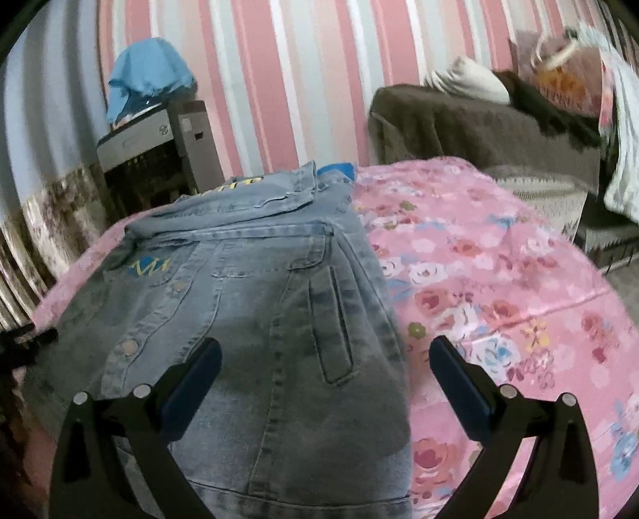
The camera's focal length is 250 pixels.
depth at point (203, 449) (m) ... 0.106
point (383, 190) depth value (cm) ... 38.9
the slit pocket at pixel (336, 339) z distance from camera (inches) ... 5.6
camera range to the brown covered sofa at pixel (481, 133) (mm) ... 439
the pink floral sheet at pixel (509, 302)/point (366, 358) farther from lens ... pink floral sheet at pixel (509, 302)
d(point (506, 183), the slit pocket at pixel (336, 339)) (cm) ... 63.9
